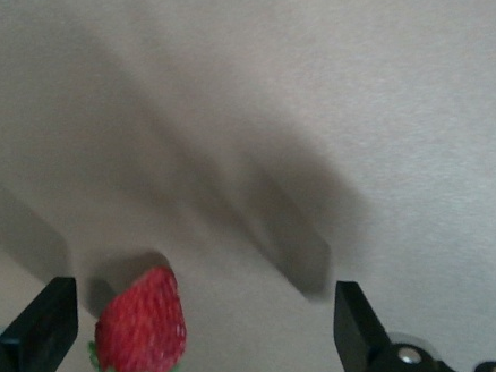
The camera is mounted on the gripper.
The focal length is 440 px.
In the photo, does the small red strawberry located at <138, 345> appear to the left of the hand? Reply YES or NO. YES
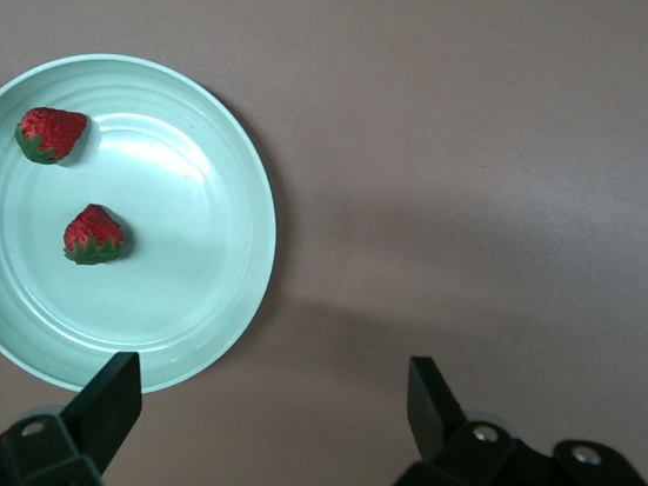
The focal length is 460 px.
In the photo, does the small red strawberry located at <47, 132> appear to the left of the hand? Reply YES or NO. YES
